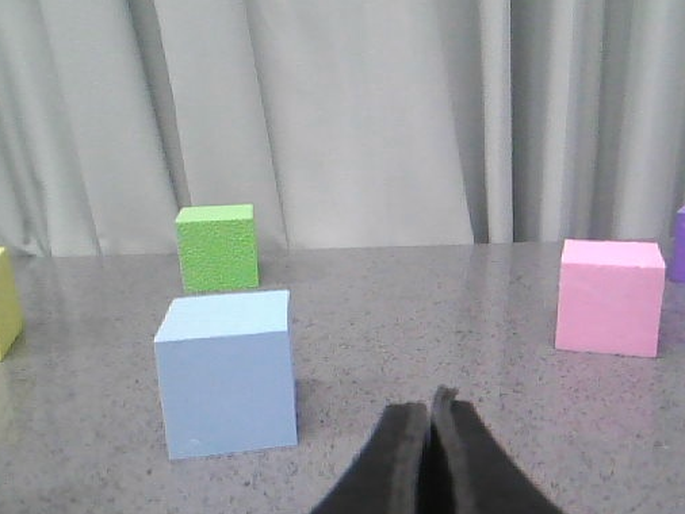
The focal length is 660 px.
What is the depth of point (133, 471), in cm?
31.1
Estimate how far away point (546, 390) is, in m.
0.380
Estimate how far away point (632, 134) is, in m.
0.701
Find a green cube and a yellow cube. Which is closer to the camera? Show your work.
Green cube: pixel (217, 244), depth ~ 54.9 cm
Yellow cube: pixel (7, 305), depth ~ 45.2 cm
Comparison: 45.2 < 54.9
Closer to the camera: yellow cube
